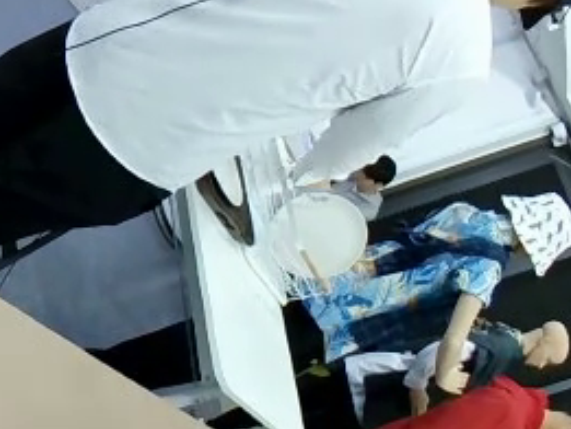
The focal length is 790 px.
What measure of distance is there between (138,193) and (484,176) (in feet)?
12.93

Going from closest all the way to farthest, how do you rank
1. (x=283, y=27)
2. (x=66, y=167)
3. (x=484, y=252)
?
(x=283, y=27), (x=66, y=167), (x=484, y=252)

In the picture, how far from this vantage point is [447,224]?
2.17 meters

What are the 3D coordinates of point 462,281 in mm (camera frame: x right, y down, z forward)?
(478, 169, 2099)

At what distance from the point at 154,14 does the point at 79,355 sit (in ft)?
1.81

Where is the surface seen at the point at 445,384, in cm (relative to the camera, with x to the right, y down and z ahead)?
(45.7, 46.2, 217.4)

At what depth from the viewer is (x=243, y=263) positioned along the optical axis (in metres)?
1.78

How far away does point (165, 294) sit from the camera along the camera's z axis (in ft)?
11.54

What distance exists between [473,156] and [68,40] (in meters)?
3.97

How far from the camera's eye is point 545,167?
4850mm

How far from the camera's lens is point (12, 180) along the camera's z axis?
1.23 meters

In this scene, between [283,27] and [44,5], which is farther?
[44,5]

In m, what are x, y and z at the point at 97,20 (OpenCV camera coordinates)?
(-0.285, -0.307, 1.198)

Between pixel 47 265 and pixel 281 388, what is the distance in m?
1.14

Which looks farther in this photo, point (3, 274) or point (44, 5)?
point (44, 5)

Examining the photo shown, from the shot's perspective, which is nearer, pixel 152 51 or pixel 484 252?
pixel 152 51

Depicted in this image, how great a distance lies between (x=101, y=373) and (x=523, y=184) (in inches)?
170.37

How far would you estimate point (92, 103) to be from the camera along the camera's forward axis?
1.18 m

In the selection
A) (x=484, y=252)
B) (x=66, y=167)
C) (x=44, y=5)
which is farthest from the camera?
(x=44, y=5)

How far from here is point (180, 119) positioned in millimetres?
1182

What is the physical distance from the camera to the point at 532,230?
2212 mm

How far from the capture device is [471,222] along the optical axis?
2.17 meters

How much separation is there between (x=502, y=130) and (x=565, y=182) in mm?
510
